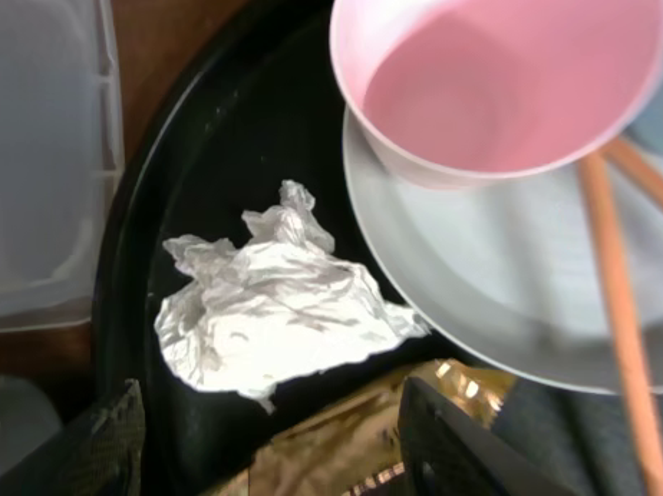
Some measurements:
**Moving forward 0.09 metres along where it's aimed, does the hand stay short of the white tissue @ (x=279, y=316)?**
no

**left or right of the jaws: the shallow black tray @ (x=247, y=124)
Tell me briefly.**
From what I can see, left.

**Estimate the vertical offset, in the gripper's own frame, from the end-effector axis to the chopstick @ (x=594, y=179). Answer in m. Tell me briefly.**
Shift 0.022 metres up.

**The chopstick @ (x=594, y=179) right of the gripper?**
yes

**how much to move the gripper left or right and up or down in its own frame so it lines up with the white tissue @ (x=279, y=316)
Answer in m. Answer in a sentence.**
It's 0.002 metres right and 0.021 metres down in the gripper's frame.

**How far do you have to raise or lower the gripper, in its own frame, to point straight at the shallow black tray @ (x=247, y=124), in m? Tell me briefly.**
The gripper should go 0.025 metres up.

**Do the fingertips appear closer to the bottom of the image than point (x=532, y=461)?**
No.

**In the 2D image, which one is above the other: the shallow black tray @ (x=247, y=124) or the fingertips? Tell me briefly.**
The shallow black tray @ (x=247, y=124) appears above the fingertips in the 2D image.

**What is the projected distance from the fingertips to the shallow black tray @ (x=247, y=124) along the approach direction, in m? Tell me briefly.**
0.146 metres along the approach axis.

